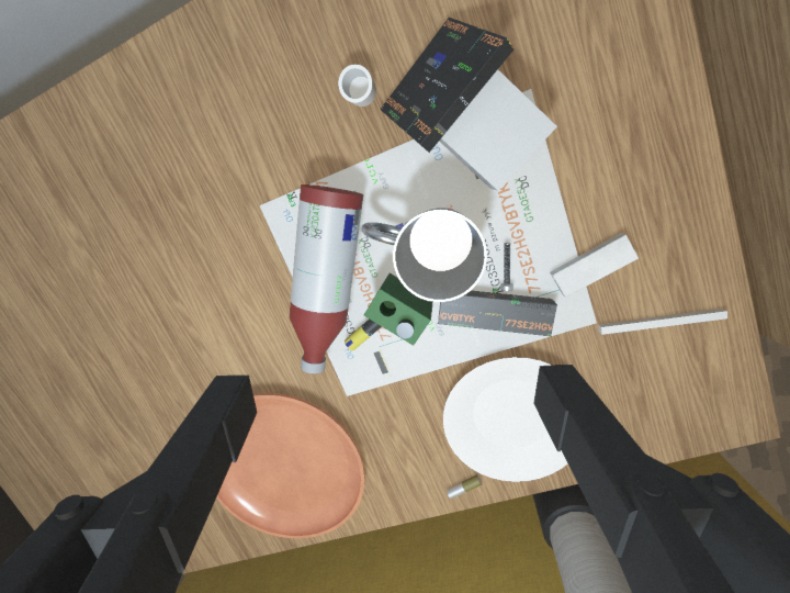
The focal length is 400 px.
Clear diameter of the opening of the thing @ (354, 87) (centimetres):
3
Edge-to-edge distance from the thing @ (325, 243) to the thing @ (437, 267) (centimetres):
1
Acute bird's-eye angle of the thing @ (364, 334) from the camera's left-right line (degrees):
43
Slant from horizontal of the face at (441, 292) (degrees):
88
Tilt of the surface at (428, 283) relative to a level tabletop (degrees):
87
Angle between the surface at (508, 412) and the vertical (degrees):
90
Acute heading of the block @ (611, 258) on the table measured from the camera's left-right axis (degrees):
34
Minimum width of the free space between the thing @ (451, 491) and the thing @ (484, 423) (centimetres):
2
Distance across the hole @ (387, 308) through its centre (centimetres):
2
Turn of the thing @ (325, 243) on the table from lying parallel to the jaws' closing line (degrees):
79
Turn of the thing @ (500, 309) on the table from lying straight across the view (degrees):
4
